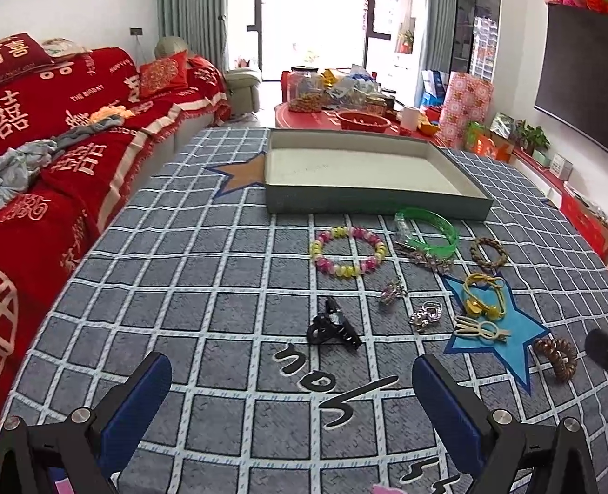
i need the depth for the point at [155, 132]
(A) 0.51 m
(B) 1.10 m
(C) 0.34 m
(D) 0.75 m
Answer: B
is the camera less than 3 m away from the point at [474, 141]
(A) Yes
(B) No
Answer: A
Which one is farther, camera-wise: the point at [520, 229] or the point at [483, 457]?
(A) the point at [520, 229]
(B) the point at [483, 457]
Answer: A
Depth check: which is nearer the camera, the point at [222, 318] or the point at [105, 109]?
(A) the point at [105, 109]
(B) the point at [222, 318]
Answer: B
